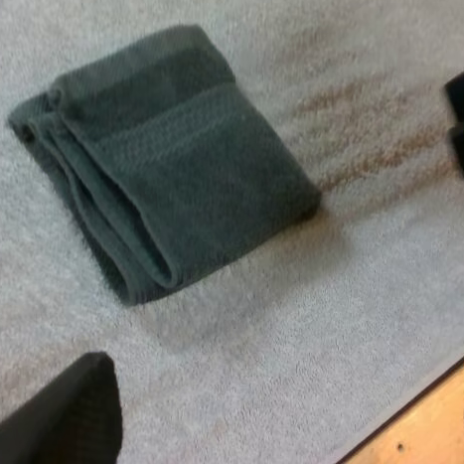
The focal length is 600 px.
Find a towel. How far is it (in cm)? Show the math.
Pixel: (175, 178)
Edge pixels: (102, 59), (229, 261)
Apparent size = √((229 - 102)² + (261 - 59)²) = 239 px
True size ≈ 15.6 cm
Depth = focal length · true size / apparent size = 600 · 15.6 / 239 = 39.2 cm
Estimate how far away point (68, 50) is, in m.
0.400
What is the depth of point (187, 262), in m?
0.379
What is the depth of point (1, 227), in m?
0.355
